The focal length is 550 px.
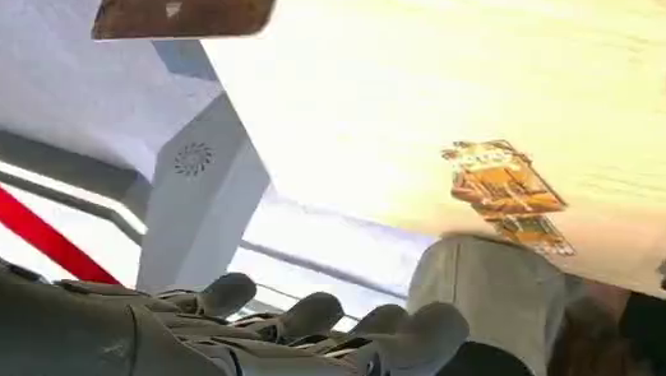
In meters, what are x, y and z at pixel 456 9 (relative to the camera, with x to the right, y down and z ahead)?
(0.065, -0.094, 0.290)

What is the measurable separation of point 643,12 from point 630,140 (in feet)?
0.331

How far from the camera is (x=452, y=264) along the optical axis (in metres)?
0.502

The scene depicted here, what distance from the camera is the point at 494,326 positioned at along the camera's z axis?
45.2 centimetres

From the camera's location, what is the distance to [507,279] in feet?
1.587

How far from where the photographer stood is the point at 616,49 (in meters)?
0.277

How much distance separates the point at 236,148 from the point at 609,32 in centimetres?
104.7

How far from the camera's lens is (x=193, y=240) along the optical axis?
1.160 metres

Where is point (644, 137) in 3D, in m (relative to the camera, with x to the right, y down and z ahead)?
(0.181, -0.030, 0.327)

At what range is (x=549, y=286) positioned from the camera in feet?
1.644

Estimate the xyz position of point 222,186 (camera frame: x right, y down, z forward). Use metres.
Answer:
(-0.245, -0.004, 1.213)

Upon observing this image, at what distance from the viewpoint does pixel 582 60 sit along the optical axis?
29.1cm

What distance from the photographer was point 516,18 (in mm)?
283

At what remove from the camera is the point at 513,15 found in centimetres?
28.2
